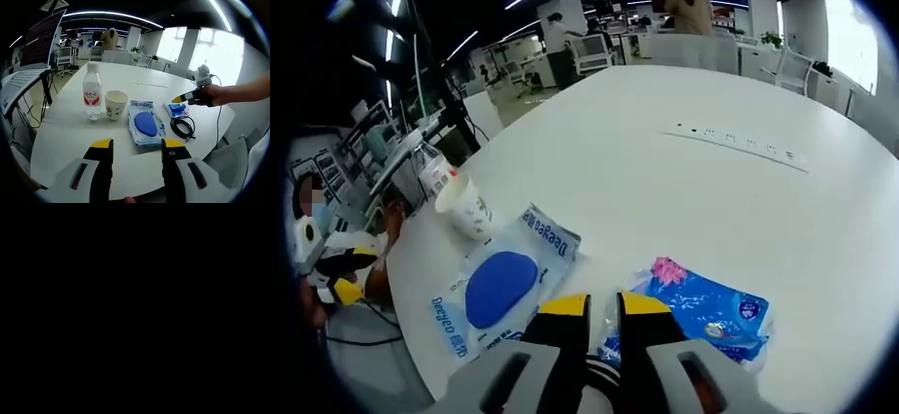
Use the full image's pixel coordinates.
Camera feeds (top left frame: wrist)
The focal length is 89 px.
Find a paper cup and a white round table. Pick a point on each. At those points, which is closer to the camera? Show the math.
Paper cup: at (115, 104), depth ≈ 24.5 cm
White round table: at (126, 127), depth ≈ 27.8 cm
Compare the depths: 24.5 < 27.8
Closer to the camera: paper cup
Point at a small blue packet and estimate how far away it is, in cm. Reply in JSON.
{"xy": [176, 110], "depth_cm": 40.1}
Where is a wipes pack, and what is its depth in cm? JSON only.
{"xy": [145, 123], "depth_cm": 29.8}
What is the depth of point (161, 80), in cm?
83.1
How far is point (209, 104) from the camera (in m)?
0.245
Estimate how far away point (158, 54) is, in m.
4.197
